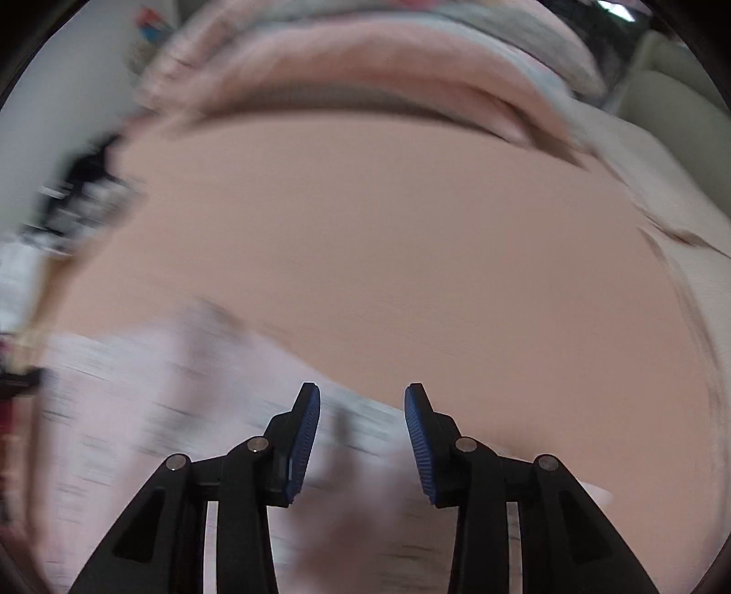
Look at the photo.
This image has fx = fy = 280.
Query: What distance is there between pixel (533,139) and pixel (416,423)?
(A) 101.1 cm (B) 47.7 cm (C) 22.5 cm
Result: B
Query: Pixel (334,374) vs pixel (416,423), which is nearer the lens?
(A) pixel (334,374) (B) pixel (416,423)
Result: B
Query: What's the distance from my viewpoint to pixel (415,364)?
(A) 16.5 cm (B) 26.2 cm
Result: A
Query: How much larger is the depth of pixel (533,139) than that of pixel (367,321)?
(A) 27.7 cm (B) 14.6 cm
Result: B
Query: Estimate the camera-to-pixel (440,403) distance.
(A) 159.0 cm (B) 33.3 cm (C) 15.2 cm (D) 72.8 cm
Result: C
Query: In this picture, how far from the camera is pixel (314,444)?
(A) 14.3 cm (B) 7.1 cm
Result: A
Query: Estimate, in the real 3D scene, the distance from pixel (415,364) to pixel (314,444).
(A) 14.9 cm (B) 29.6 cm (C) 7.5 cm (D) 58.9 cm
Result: C
